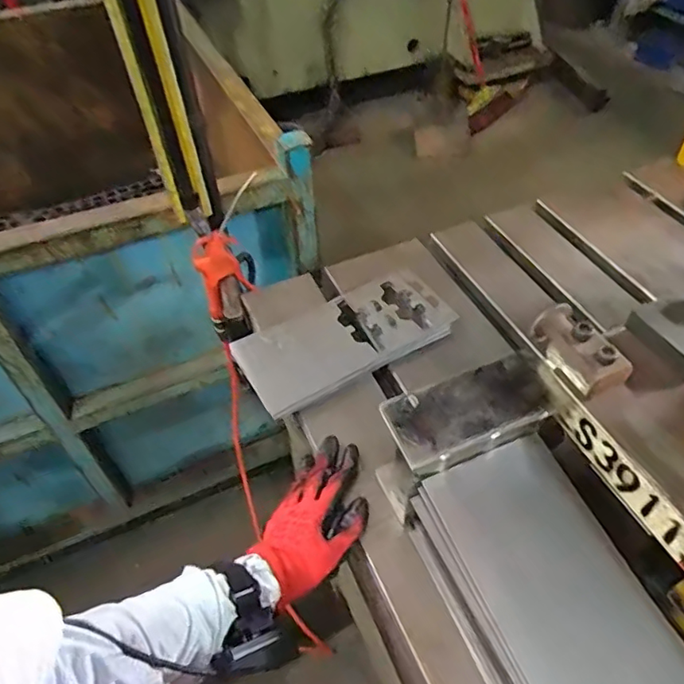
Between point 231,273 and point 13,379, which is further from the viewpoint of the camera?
point 13,379

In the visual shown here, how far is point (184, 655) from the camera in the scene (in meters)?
0.442

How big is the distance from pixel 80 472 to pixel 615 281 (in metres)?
1.223

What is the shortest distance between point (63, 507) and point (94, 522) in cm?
11.9

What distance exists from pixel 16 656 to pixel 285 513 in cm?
28.7

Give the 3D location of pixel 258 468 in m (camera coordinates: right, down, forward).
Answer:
(-0.241, 0.362, 1.623)

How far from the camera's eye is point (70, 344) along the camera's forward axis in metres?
1.197

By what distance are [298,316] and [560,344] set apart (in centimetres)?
35.4

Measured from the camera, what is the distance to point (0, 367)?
103.9 cm

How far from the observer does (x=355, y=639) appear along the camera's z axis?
4.287 feet

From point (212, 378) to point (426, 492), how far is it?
871 millimetres

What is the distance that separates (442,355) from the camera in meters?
0.784

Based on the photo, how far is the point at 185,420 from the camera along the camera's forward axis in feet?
4.739

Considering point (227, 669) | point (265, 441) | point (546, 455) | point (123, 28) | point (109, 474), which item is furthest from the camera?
point (265, 441)

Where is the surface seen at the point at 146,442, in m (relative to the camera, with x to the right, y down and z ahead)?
(-0.497, 0.256, 1.438)

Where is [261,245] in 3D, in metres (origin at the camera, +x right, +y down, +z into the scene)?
(-0.155, -0.186, 1.086)

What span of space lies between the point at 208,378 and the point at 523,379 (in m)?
0.889

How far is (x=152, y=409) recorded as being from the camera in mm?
1360

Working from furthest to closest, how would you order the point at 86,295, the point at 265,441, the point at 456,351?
the point at 265,441 > the point at 86,295 > the point at 456,351

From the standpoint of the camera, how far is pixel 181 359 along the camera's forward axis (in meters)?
1.285

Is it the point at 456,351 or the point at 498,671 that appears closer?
the point at 498,671

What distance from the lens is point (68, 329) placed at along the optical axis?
115.5cm

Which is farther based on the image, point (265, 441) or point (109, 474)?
point (265, 441)
